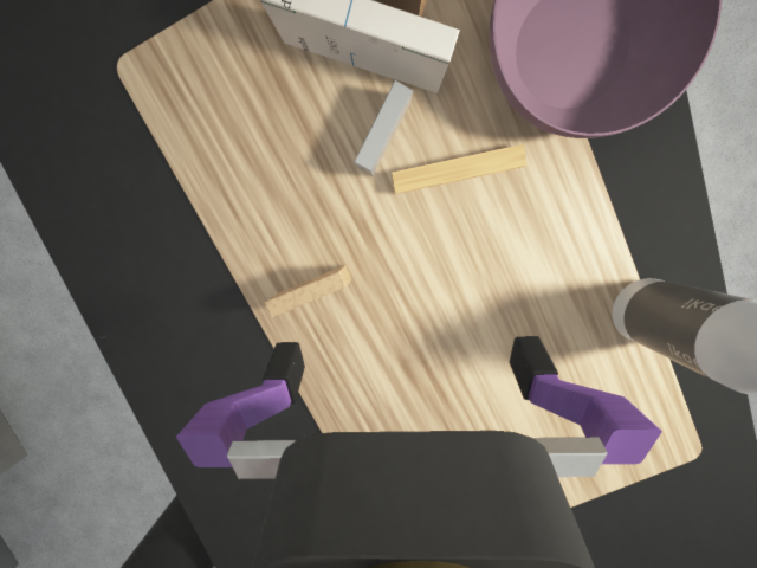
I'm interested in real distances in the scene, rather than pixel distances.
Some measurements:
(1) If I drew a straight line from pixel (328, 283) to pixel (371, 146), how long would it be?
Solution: 105 millimeters
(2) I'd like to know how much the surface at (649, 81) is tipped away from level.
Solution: 45 degrees
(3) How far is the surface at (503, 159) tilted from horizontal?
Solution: 0 degrees
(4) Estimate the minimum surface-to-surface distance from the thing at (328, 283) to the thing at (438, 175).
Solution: 72 millimeters
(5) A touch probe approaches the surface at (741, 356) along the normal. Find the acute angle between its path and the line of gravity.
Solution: 61 degrees
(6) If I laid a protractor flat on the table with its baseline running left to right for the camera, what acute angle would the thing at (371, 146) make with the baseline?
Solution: 62 degrees
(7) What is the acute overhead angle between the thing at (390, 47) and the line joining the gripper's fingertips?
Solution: 19 degrees
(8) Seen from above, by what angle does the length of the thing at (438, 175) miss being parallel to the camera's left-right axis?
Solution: 11 degrees
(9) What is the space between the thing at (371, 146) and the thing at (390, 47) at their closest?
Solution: 10 millimeters
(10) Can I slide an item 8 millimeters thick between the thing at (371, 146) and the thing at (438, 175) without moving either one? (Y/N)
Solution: Y
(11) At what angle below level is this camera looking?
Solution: 80 degrees
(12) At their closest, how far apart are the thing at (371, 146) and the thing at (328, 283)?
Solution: 76 millimeters
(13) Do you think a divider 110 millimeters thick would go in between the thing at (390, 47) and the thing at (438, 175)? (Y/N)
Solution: N
